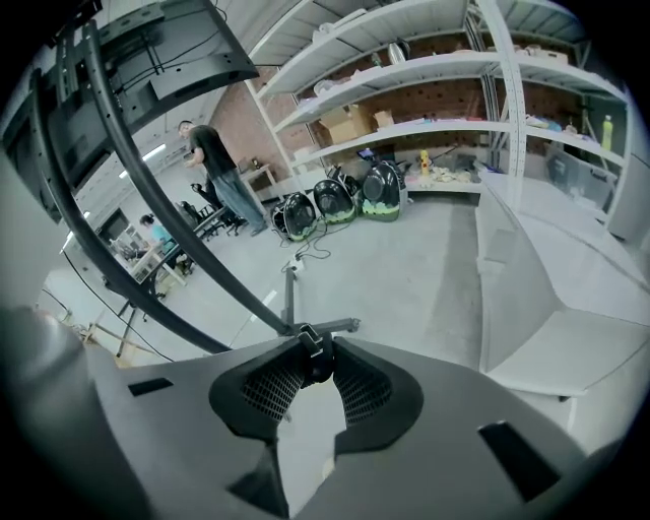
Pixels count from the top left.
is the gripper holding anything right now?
no, the gripper doesn't appear to be holding anything.
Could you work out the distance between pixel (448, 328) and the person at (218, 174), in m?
2.36 m
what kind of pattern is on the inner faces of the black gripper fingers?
a grid of small holes
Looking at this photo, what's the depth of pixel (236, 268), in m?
1.59 m
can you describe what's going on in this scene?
it's a fisheye view of a bright workshop or office with a pale floor and tall white metal shelves holding boxes and other odds and ends. a few rounded black items with green along the bottom sit on the floor near the shelves, and a black metal stand rises on the left. someone in a dark shirt is standing in the background, with another person in blue further back.
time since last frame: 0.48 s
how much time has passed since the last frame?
0.48 s have passed since the last frame.
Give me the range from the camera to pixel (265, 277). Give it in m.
1.22 m
